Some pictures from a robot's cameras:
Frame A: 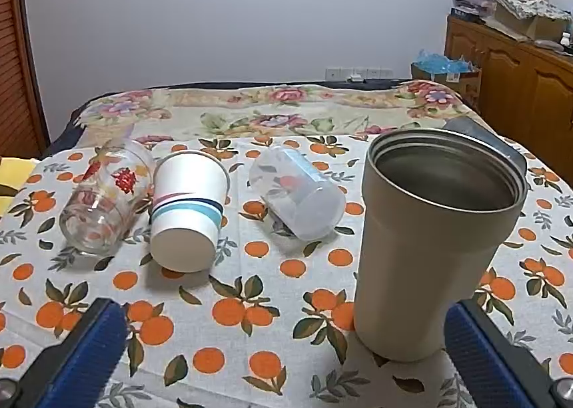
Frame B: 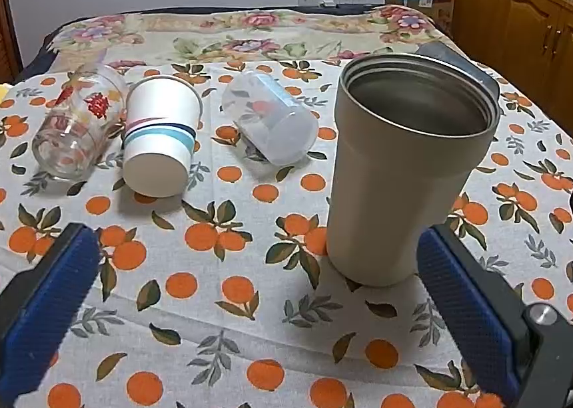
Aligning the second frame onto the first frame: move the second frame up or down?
down

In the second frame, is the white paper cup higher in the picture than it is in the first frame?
yes

